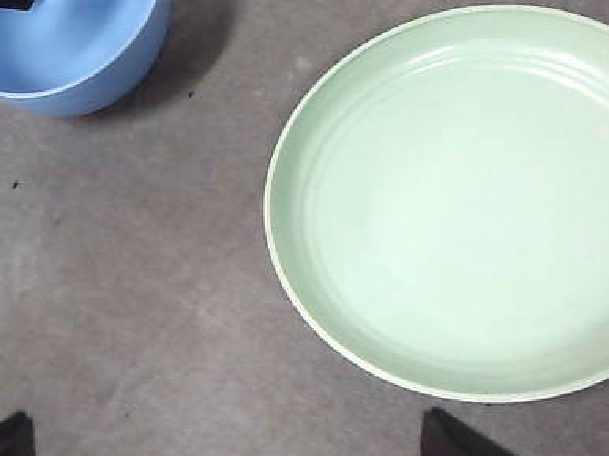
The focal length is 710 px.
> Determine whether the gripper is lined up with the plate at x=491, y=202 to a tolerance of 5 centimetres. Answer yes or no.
no
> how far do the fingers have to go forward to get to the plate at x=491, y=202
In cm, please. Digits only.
22.6
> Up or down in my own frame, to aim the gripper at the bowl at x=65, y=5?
up
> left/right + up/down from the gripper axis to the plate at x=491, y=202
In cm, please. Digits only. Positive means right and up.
12.7, -2.5
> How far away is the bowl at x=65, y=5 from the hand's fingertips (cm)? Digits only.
41.1
